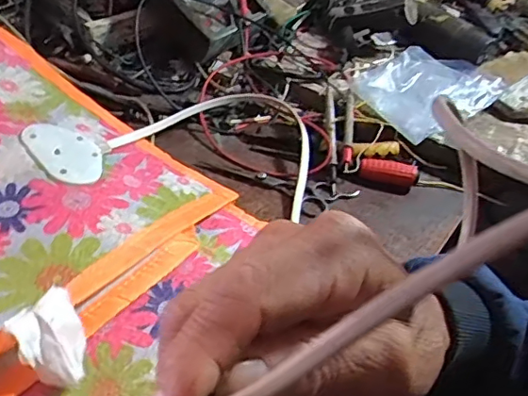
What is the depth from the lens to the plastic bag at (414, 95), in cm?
65.7
